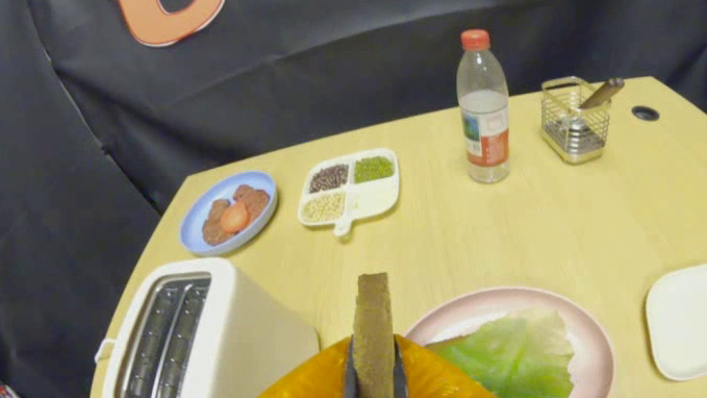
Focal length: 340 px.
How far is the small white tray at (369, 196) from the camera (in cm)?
54.3
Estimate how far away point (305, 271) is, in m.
0.431
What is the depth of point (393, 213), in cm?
48.1
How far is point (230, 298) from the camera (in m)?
0.210
